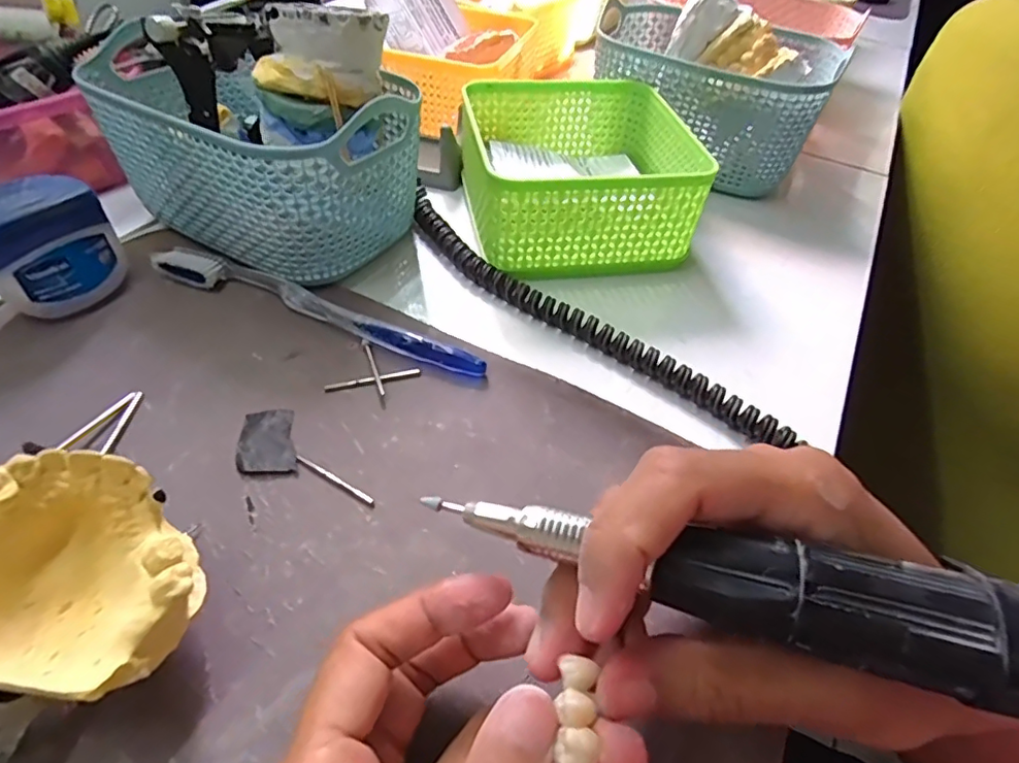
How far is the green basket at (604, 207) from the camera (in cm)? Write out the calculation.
Edge pixels: (461, 172), (718, 172)
Physical size across the view ≈ 16.2 cm
Apparent size = 718 - 461 = 257 px
Focal length ≈ 580 px
Depth = focal length × physical size / apparent size = 580 × 16.2 / 257 = 36.6 cm
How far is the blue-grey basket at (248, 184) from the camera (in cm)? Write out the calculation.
Edge pixels: (73, 78), (417, 152)
Physical size across the view ≈ 19.6 cm
Apparent size = √((417 - 73)² + (152 - 78)²) = 352 px
Depth = focal length × physical size / apparent size = 580 × 19.6 / 352 = 32.3 cm
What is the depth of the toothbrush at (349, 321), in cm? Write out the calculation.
Edge pixels: (151, 254), (486, 365)
Physical size across the view ≈ 18.1 cm
Apparent size = √((486 - 151)² + (365 - 254)²) = 353 px
Depth = focal length × physical size / apparent size = 580 × 18.1 / 353 = 29.7 cm
